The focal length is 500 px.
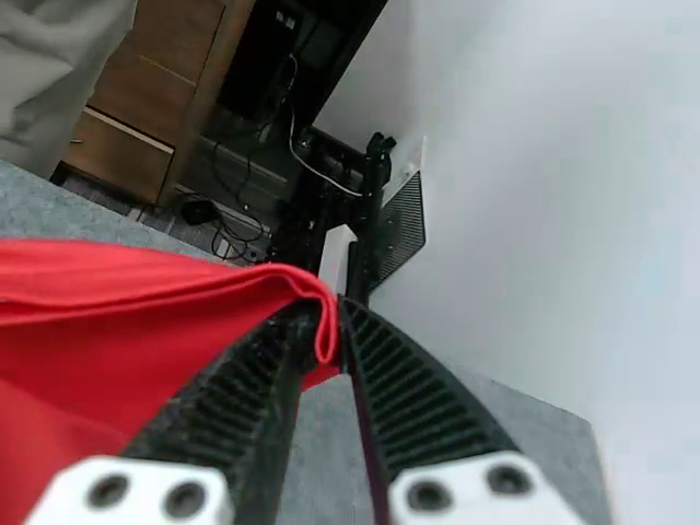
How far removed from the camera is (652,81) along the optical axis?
0.787 metres

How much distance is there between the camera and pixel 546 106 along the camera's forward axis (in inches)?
40.03

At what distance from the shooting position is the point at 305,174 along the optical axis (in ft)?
5.927

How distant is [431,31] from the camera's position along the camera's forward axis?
1559 millimetres

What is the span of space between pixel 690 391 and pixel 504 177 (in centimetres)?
58.9

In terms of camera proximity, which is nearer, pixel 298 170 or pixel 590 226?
pixel 590 226

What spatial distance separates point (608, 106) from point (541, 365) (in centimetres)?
46.3

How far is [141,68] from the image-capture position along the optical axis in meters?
1.179

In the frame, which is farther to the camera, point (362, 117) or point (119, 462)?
point (362, 117)

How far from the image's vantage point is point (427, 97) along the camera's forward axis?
1642 millimetres

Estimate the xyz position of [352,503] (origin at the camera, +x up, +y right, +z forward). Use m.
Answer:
(-0.192, 0.007, 0.385)

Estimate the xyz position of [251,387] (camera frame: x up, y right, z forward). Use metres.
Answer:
(-0.027, -0.019, 0.100)

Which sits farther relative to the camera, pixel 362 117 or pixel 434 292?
pixel 362 117

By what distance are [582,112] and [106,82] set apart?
3.480 feet

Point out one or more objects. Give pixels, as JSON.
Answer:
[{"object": "red shirt", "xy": [120, 329]}]

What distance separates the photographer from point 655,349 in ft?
1.966

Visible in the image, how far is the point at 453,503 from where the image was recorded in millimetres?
72

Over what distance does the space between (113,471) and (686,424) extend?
62.5 cm
